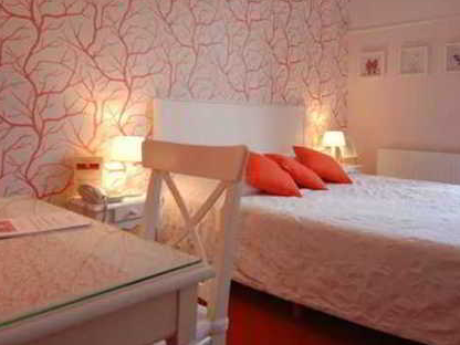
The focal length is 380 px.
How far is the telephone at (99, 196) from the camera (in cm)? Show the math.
Edges: (78, 185), (120, 202)
Physical size across the view ≈ 22.9 cm
Size in pixels = √((120 - 78)² + (202 - 185)²) = 45 px
Distance from the camera = focal length × physical size / size in pixels = 380 × 22.9 / 45 = 193.4 cm
